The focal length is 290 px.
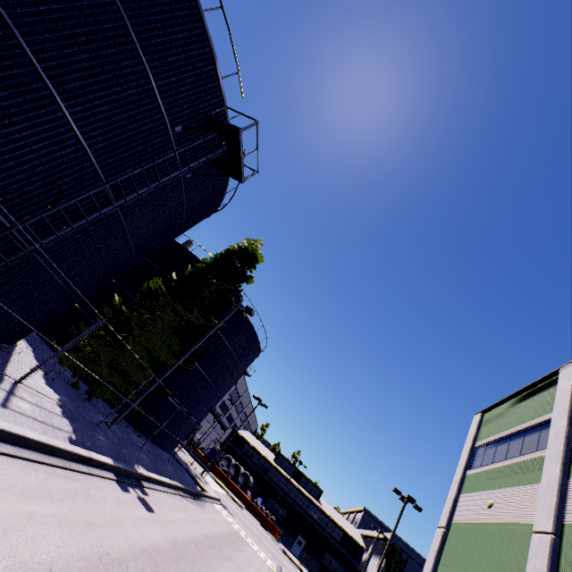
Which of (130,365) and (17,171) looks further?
(130,365)

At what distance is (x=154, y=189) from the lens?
11984 millimetres

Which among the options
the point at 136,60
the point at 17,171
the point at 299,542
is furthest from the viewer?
the point at 299,542

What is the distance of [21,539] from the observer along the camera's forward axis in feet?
14.9

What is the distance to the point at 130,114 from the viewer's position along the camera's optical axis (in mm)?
9844

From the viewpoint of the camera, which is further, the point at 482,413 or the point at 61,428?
the point at 482,413

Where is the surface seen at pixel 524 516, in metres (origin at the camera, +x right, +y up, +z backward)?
(9.13, -8.83, -10.97)

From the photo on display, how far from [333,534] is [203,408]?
134 ft

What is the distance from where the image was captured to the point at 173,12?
988cm

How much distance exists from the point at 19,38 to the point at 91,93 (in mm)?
1744

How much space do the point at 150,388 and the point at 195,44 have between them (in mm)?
16405

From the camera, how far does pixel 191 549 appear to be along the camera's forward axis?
10.5 metres

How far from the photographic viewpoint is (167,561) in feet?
26.5

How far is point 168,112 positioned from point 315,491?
64.0 m

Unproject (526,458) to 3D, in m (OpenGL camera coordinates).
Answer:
(10.65, -7.65, -12.65)

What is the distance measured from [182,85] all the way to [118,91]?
8.22 feet

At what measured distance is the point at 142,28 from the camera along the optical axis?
9.33 m

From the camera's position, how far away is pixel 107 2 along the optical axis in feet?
28.1

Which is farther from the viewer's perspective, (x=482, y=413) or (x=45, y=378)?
(x=482, y=413)

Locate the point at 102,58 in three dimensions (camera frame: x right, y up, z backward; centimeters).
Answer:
(-562, 697, -876)

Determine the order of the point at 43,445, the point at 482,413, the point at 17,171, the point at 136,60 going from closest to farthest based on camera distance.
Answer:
the point at 43,445, the point at 17,171, the point at 136,60, the point at 482,413

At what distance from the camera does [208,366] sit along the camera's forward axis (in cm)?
2470

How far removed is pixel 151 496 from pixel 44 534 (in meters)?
8.01
